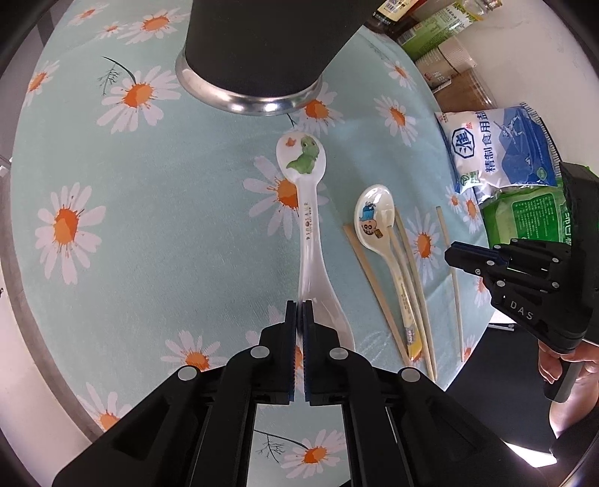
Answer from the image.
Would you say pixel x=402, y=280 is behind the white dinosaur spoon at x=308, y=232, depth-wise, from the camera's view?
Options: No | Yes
Yes

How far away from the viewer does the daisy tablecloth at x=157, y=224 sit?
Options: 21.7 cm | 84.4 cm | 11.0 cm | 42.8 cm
11.0 cm

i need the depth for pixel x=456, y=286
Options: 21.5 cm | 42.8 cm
21.5 cm

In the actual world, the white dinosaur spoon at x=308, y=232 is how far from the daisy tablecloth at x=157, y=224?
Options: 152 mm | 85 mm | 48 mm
85 mm

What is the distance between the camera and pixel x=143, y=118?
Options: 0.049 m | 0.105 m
0.105 m

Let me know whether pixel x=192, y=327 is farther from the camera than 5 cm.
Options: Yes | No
Yes

